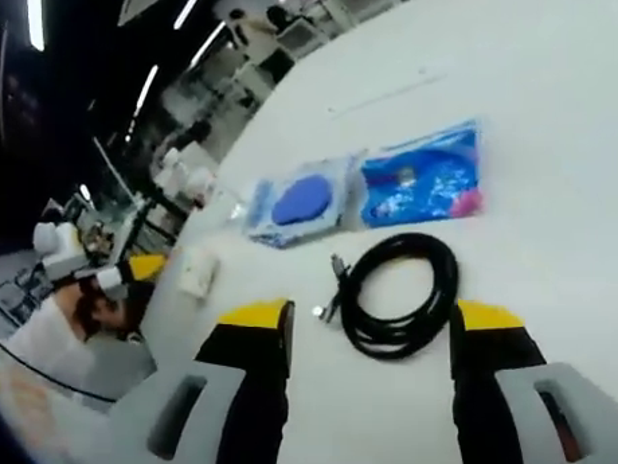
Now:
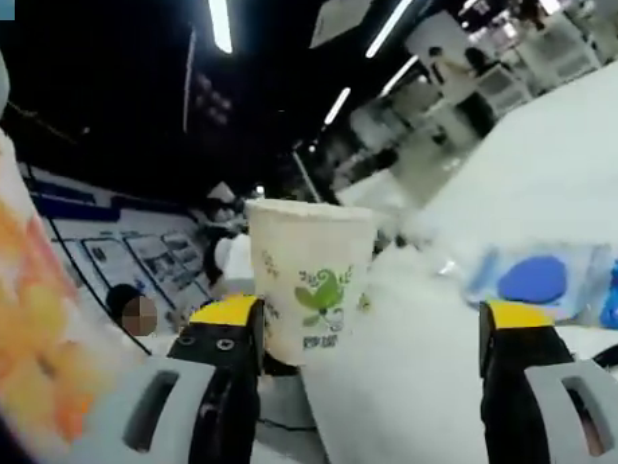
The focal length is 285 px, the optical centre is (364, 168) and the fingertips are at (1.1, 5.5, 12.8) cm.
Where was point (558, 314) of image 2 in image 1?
[324, 224]
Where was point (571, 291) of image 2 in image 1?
[334, 201]
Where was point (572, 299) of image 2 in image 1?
[335, 208]
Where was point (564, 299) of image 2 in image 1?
[329, 210]
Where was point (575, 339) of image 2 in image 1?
[345, 245]
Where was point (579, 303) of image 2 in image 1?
[339, 210]
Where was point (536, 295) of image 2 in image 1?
[305, 213]
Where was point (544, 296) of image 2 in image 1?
[312, 212]
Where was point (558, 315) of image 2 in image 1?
[324, 225]
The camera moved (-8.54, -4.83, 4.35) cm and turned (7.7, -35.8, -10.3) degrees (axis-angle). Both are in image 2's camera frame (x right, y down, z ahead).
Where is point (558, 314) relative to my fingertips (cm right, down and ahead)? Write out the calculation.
Same point in image 1: (324, 224)
Lens distortion: too large to triangulate
Depth ~ 22.8 cm
Right of the camera ~ 21.2 cm
Down from the camera ~ 16.0 cm
From the fingertips = (right, down, depth) - fingertips = (21.2, 16.0, 22.8) - (1.1, 5.5, 12.8) = (20.1, 10.5, 10.0) cm
Would the fingertips close on that exact spot? no
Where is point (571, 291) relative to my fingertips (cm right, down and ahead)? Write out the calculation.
Same point in image 1: (334, 201)
Lens distortion: too large to triangulate
Depth ~ 23.1 cm
Right of the camera ~ 22.8 cm
Down from the camera ~ 13.6 cm
From the fingertips = (right, down, depth) - fingertips = (22.8, 13.6, 23.1) - (1.1, 5.5, 12.8) = (21.7, 8.1, 10.3) cm
Would the fingertips close on that exact spot? no
